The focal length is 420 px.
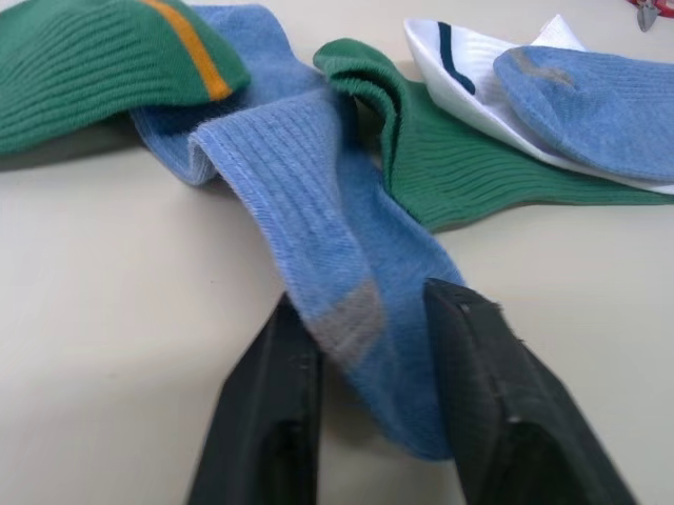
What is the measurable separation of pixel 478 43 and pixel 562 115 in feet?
0.17

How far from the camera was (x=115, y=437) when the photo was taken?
8.1 cm

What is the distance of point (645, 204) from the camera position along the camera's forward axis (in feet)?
0.59

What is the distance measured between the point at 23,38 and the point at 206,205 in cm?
7.2

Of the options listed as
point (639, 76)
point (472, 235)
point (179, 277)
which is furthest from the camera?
point (639, 76)

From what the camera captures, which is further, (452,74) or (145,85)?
(452,74)

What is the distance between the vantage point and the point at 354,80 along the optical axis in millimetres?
116

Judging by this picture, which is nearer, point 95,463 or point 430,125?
point 95,463

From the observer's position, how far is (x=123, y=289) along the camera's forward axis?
0.10 meters

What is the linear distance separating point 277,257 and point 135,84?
0.07 m

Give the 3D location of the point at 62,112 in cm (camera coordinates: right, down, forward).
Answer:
(-7.1, -3.6, 10.7)

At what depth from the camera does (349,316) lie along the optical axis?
7.5cm

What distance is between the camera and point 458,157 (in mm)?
148

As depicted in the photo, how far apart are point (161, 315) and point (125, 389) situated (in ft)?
0.06

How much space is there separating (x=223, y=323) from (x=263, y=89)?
8.7 centimetres

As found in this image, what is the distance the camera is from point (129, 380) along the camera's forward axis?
0.290 feet

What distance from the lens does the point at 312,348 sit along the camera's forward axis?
0.07 m

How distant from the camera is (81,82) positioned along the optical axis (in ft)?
0.35

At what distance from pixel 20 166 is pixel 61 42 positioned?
3.5 cm

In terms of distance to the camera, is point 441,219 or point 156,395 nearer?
point 156,395

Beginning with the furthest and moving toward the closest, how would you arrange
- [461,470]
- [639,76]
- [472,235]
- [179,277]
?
[639,76]
[472,235]
[179,277]
[461,470]

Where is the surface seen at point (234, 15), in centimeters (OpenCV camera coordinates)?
(-4.0, -9.2, 16.1)

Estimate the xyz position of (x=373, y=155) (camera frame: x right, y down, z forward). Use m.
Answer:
(0.012, -0.032, 0.139)
